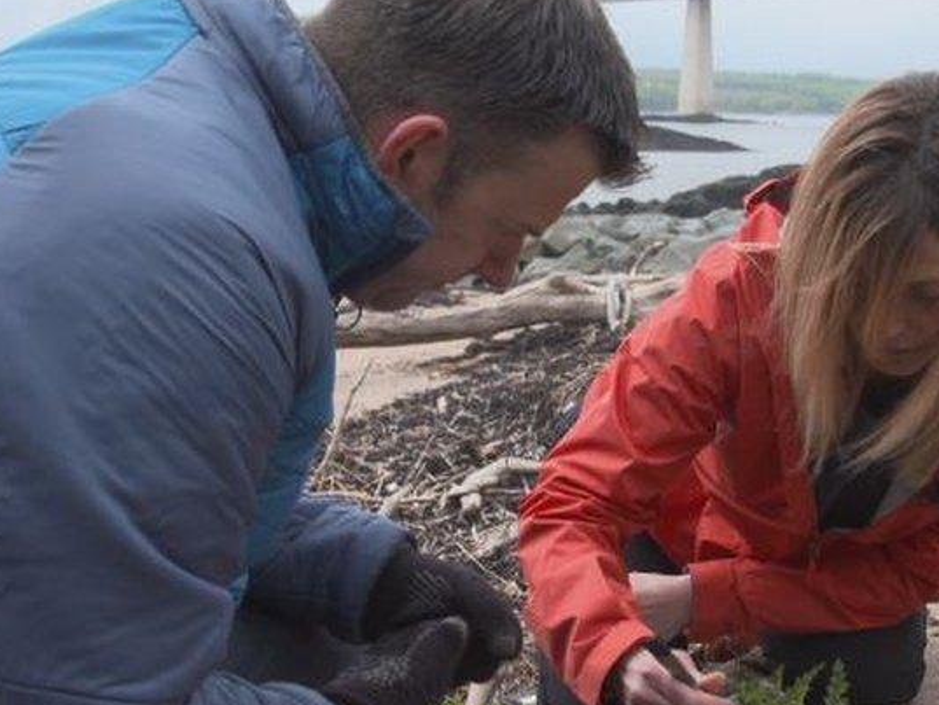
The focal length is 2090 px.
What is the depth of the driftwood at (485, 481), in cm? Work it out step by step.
Endpoints: (441, 499), (541, 468)
Real span: about 29.1 cm
Span in pixels = sqrt((541 - 441)^2 + (499 - 468)^2) = 105 px
Depth = focal length * real span / span in pixels = 2090 * 29.1 / 105 = 579.2 cm
